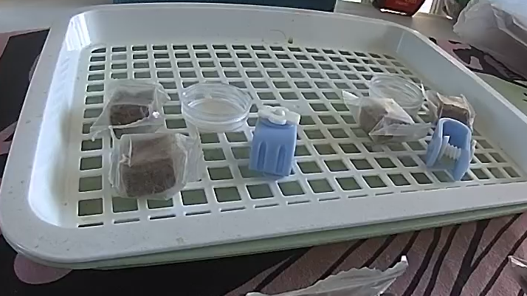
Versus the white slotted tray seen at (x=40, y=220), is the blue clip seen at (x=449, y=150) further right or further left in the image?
Right.
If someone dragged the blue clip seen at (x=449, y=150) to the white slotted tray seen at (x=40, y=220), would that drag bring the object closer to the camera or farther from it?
Closer.
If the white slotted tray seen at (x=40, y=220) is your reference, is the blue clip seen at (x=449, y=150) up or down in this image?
Up.
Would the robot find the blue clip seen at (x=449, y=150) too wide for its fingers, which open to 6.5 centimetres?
No.
